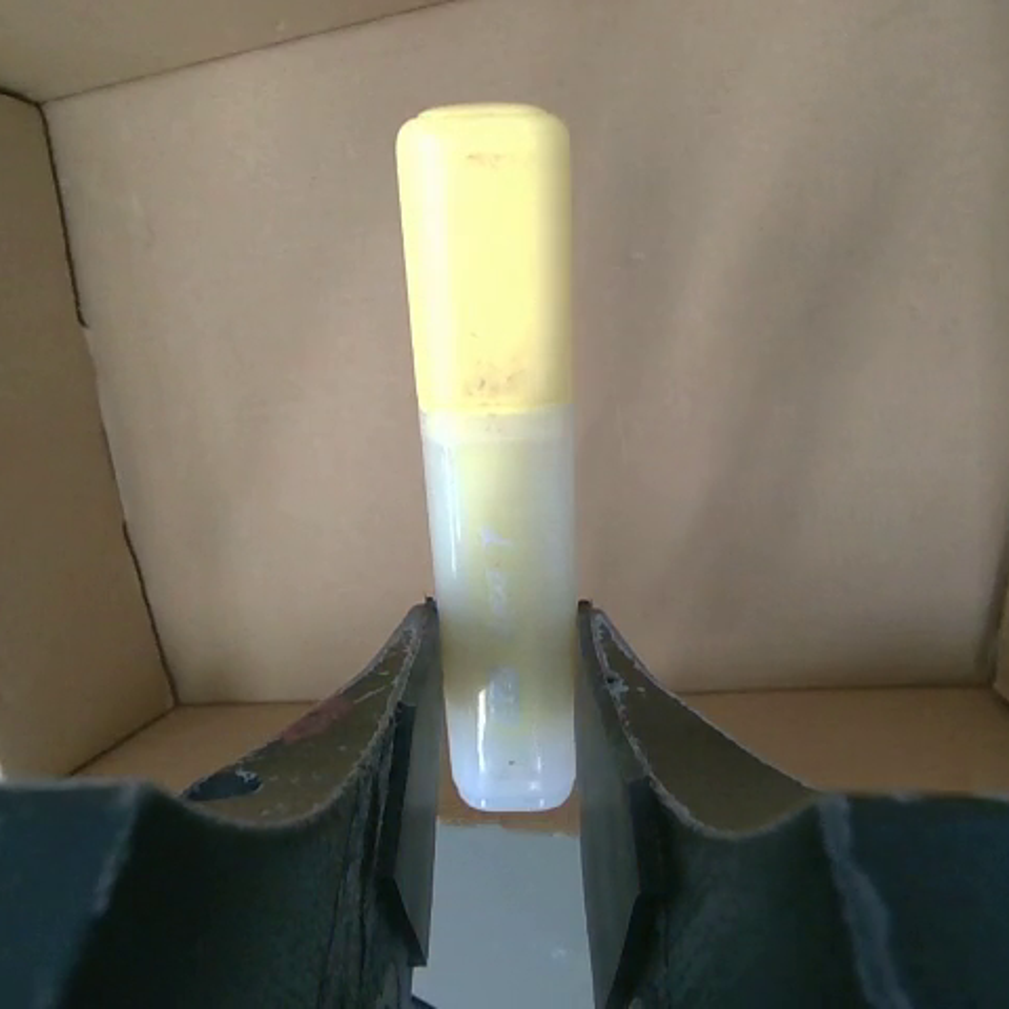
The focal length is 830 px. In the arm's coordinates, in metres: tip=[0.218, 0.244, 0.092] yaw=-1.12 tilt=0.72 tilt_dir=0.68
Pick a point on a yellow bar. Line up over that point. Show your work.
Yellow bar: pixel (482, 169)
Where the gripper would land: (515, 623)
Gap right in the picture ≈ 0.002 m
Gap up in the picture ≈ 0.071 m
Picture right, in the arm's axes = (cos(yaw), sin(yaw)) = (cos(-1.12), sin(-1.12)) = (0.436, -0.900)
Picture up, in the arm's axes = (-sin(yaw), cos(yaw)) = (0.900, 0.436)
Move = gap right × picture right + gap up × picture up = 0.002 × (0.436, -0.900) + 0.071 × (0.900, 0.436) = (0.065, 0.029) m
Target = tip + move = (0.218, 0.244) + (0.065, 0.029) = (0.283, 0.273) m
Distance to move = √(0.065² + 0.029²) = 0.071 m
Lined up already (within 0.02 m)? 0.071 ≥ 0.02, so no
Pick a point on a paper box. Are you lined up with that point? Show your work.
Paper box: pixel (894, 240)
Where the gripper would land: (515, 623)
Gap right in the picture ≈ 0.076 m
Gap up in the picture ≈ 0.076 m
Picture right, in the arm's axes = (cos(yaw), sin(yaw)) = (cos(-1.12), sin(-1.12)) = (0.436, -0.900)
Picture up, in the arm's axes = (-sin(yaw), cos(yaw)) = (0.900, 0.436)
Move = gap right × picture right + gap up × picture up = 0.076 × (0.436, -0.900) + 0.076 × (0.900, 0.436) = (0.102, -0.035) m
Target = tip + move = (0.218, 0.244) + (0.102, -0.035) = (0.320, 0.209) m
Distance to move = √(0.102² + (-0.035)²) = 0.108 m
Lined up (within 0.02 m)? 0.108 ≥ 0.02, so no
